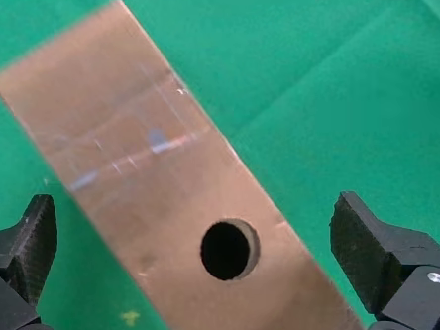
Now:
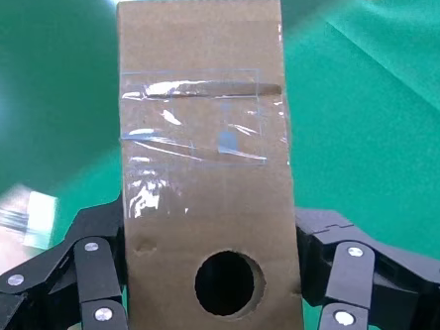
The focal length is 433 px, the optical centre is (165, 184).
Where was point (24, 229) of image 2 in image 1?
out of view
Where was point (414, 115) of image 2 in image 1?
out of view
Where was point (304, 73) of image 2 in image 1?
out of view
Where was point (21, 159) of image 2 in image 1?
out of view
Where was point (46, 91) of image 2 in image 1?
out of view
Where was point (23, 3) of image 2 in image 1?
out of view
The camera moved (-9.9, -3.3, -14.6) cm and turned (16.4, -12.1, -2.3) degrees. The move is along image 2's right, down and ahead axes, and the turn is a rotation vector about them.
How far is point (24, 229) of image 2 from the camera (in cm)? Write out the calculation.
Same point in image 1: out of view, so can't triangulate
Depth ~ 50.4 cm
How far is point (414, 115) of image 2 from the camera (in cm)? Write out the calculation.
Same point in image 1: out of view, so can't triangulate
Depth ~ 53.7 cm
